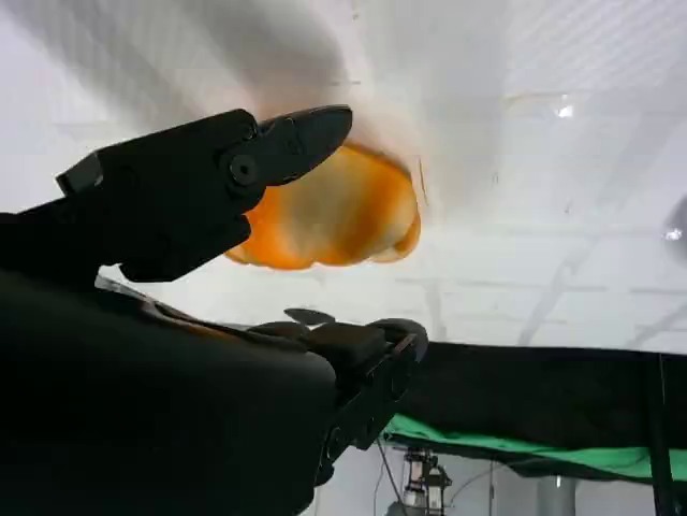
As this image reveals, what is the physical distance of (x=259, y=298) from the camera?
0.440m

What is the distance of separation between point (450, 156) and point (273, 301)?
0.304 metres

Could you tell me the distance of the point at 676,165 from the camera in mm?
159

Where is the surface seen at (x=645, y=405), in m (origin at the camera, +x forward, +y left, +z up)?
(0.678, -0.492, -0.235)

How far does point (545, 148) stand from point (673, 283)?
0.169 m

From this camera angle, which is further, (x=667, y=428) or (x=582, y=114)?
(x=667, y=428)

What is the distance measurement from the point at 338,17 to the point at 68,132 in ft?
0.494

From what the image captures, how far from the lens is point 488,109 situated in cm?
14.7

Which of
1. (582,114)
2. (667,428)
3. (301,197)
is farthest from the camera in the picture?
(667,428)

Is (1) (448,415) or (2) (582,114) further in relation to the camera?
(1) (448,415)

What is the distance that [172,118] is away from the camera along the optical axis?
177mm

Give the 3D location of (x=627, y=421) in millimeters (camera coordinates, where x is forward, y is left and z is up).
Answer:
(685, -467, -264)

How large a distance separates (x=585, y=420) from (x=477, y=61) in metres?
0.760

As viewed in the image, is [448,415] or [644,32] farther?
[448,415]

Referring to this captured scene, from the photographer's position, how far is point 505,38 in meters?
0.120

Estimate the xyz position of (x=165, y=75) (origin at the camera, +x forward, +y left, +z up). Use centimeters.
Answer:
(15.4, 6.5, 6.9)

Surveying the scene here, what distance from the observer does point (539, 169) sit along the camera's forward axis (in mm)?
175

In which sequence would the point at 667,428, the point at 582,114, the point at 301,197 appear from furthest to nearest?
the point at 667,428
the point at 301,197
the point at 582,114

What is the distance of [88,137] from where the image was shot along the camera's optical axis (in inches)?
7.85

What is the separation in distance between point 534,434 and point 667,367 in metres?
0.242

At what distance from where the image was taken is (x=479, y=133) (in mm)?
160

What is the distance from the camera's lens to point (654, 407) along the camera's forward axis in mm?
665
